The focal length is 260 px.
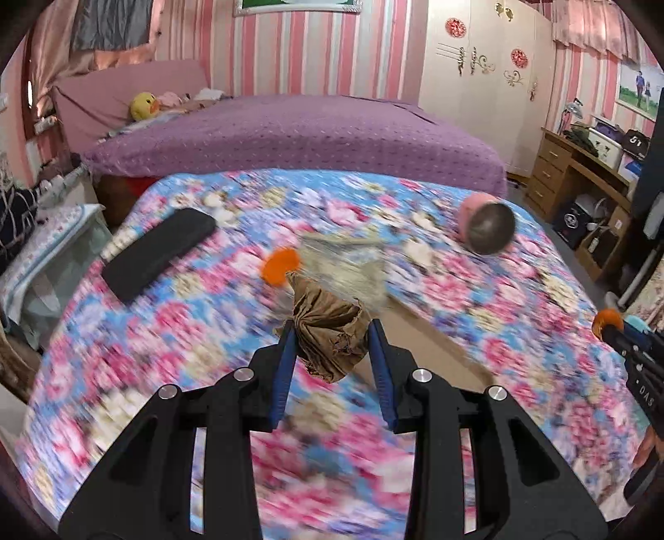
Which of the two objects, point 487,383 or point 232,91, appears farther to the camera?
point 232,91

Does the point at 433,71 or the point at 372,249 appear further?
the point at 433,71

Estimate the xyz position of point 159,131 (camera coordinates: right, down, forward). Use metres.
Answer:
(-0.863, -0.666, 0.939)

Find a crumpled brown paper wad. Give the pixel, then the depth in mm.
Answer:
[330, 332], 113 mm

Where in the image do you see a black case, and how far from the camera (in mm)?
(160,254), 239 mm

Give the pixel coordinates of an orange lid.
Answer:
(280, 266)

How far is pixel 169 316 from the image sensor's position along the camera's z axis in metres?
0.197

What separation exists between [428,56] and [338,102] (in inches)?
40.95

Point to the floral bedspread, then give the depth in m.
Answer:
[199,332], 0.192 m

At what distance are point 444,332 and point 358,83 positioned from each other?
2.858 meters

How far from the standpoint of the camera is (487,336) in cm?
20.4

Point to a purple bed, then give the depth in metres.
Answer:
[299,137], 0.849 metres

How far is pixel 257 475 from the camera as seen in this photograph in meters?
0.111

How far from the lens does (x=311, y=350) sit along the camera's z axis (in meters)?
0.115

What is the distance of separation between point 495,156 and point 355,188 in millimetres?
922

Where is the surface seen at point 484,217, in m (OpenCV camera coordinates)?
(0.199, -0.061, 0.287)

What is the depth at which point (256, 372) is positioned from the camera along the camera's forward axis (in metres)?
0.075

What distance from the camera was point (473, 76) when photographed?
1.605 m

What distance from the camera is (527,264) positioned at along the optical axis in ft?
0.928

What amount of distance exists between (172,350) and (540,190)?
8.277 feet

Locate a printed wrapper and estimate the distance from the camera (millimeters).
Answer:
(353, 266), 241 millimeters

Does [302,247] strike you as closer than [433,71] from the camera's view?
Yes

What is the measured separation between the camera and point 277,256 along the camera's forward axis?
0.822 ft
